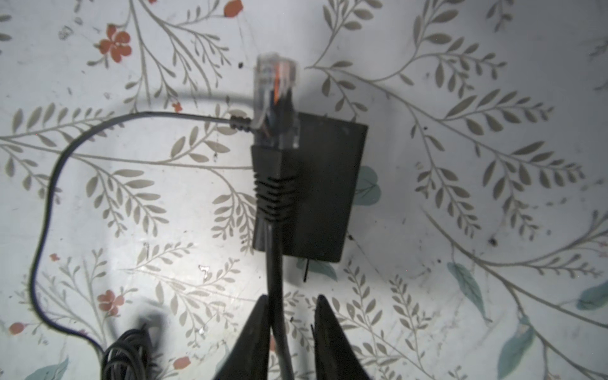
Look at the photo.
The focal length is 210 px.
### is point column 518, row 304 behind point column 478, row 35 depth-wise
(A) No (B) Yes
(B) Yes

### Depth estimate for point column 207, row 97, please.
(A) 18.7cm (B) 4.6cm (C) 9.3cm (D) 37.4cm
(C) 9.3cm

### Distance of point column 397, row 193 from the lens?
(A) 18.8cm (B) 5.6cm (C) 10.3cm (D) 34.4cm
(C) 10.3cm

